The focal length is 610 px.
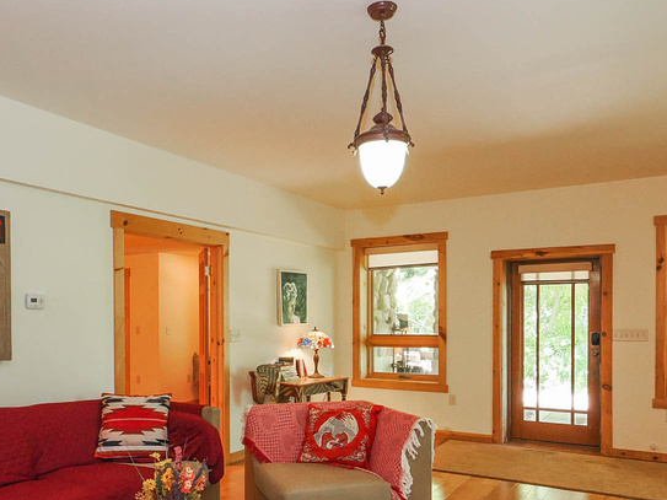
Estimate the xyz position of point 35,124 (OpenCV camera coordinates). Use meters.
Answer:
(-1.92, -0.79, 3.87)

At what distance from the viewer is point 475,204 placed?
690 centimetres

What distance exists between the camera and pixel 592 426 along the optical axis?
6360 mm

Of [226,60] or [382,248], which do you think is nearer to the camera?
[226,60]

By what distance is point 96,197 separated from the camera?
167 inches

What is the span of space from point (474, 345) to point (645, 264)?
1781 millimetres

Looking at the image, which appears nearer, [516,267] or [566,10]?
[566,10]

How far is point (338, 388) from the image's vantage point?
6512 mm

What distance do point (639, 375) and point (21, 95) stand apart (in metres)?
5.75

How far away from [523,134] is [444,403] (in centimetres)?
335

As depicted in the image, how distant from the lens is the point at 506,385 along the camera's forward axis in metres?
6.66

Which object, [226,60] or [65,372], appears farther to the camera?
[65,372]

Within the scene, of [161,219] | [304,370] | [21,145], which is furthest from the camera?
[304,370]

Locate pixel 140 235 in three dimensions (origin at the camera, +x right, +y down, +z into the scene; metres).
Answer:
(-1.51, -0.10, 4.68)

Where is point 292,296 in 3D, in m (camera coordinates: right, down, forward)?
(-0.45, 0.52, 6.49)

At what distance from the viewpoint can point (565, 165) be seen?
221 inches

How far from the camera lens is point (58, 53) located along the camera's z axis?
122 inches

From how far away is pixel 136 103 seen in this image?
12.5ft

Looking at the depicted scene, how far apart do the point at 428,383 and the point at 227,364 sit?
2575mm

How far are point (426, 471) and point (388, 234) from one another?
4139mm

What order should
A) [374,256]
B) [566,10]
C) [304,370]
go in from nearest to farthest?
[566,10], [304,370], [374,256]

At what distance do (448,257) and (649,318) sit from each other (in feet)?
6.63

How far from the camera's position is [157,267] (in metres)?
7.34
